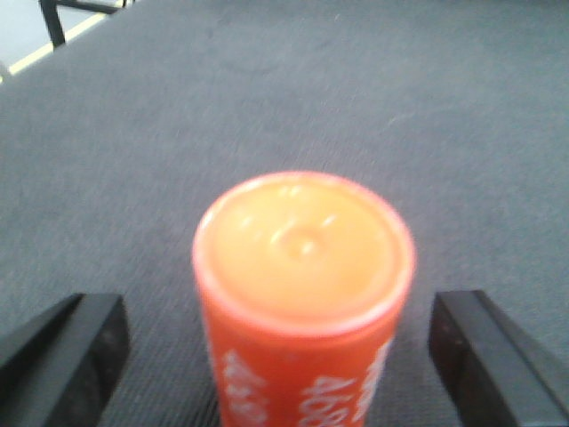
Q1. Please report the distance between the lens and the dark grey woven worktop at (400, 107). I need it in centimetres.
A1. About 26.9 centimetres.

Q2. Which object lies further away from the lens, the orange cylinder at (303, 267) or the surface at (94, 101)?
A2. Looks like the surface at (94, 101).

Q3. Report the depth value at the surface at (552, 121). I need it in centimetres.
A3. Looks like 27.2 centimetres.

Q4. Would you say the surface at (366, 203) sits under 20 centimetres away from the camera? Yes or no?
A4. yes

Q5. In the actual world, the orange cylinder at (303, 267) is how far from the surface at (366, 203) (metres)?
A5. Looks like 0.024 metres.

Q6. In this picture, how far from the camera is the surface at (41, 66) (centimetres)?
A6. Somewhere near 32.7 centimetres.

